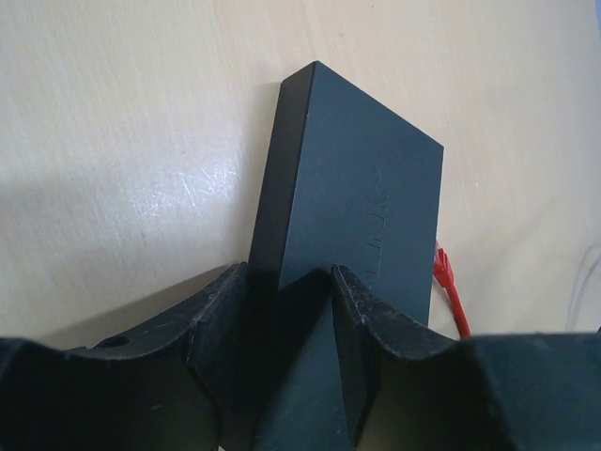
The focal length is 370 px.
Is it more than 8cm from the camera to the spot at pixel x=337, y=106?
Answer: Yes
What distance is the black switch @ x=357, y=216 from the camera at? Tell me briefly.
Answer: I'd say 15.8cm.
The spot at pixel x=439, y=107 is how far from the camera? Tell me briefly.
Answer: About 25.3cm.
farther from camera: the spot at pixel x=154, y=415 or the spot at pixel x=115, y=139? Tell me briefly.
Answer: The spot at pixel x=115, y=139 is further away.
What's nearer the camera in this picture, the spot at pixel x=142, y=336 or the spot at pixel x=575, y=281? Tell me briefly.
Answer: The closer one is the spot at pixel x=142, y=336.
